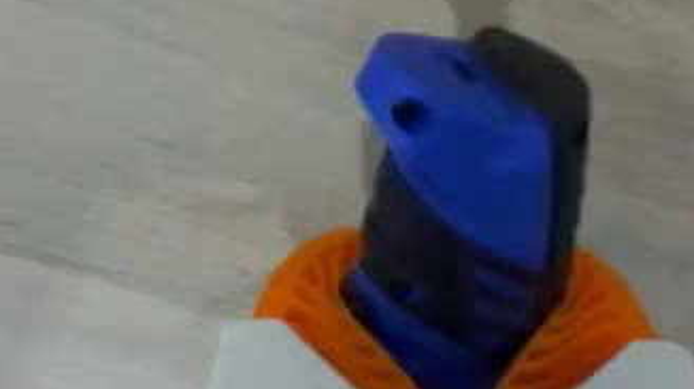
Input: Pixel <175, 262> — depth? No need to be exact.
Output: 258 mm
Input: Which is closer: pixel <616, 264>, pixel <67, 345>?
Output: pixel <616, 264>
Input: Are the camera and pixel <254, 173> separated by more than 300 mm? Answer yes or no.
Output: no
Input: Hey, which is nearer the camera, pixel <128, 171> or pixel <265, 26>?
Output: pixel <265, 26>
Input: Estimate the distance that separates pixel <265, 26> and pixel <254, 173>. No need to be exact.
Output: 46 mm
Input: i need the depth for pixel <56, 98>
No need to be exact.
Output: 228 mm
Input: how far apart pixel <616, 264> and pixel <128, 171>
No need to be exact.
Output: 150 mm
